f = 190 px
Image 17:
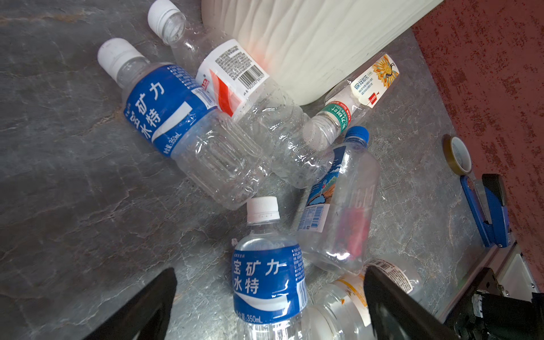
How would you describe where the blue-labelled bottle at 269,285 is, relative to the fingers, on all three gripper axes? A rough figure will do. 0.00 m right, 0.05 m down and 0.03 m forward.
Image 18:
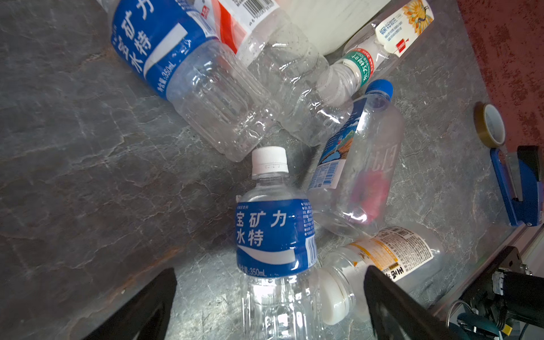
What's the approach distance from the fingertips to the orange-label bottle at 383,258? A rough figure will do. Approx. 0.06 m.
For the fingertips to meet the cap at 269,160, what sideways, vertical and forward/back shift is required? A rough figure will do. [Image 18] 0.00 m right, 0.02 m up and 0.08 m forward, relative to the hand.
